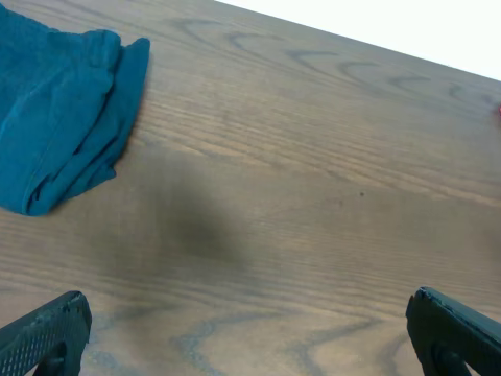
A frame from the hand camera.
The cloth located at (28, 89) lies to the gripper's left.
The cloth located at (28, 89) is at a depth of 14.3 inches.
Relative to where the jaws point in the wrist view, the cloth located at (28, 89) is 0.3 inches up.
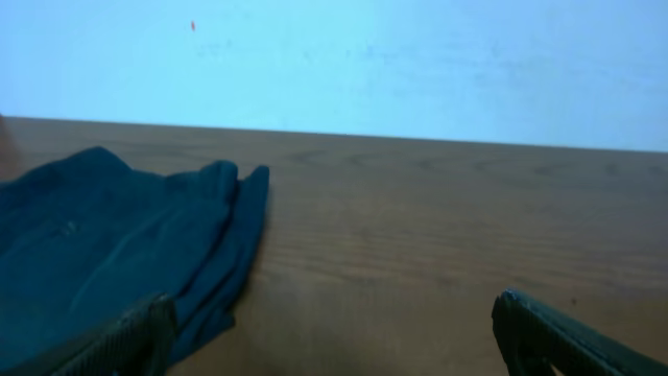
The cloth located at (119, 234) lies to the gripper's left.
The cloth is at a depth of 12.2 inches.
